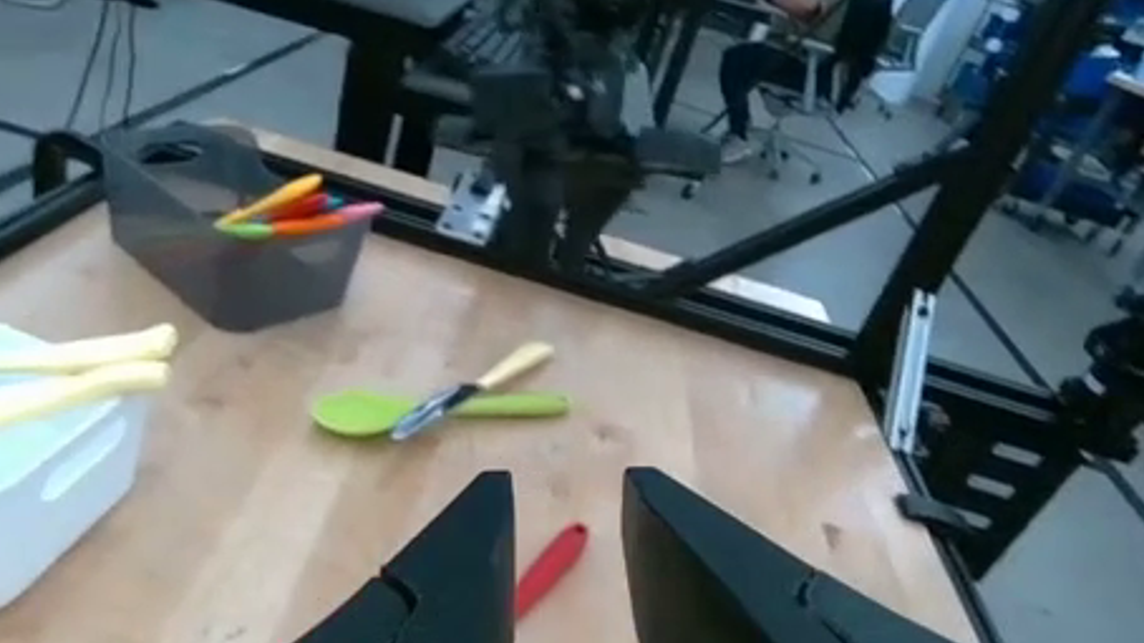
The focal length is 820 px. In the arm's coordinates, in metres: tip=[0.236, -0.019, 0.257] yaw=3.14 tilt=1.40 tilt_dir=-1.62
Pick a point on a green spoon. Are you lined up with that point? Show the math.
Green spoon: at (359, 412)
Going straight down, the gripper lands: below the image
Error right in the image ≈ -0.028 m
Error up in the image ≈ 0.364 m
Image right, in the arm's axes = (cos(yaw), sin(yaw)) = (cos(3.14), sin(3.14)) = (-1.000, 0.002)
Image up, in the arm's axes = (-sin(yaw), cos(yaw)) = (-0.002, -1.000)
Move = error right · image right + error up · image up = -0.028 · (-1.000, 0.002) + 0.364 · (-0.002, -1.000) = (0.027, -0.364) m
Target = tip + move = (0.236, -0.019) + (0.027, -0.364) = (0.263, -0.383) m
Distance to move = √(0.027² + (-0.364)²) = 0.365 m
Lined up (within 0.02 m)? 0.365 ≥ 0.02, so no
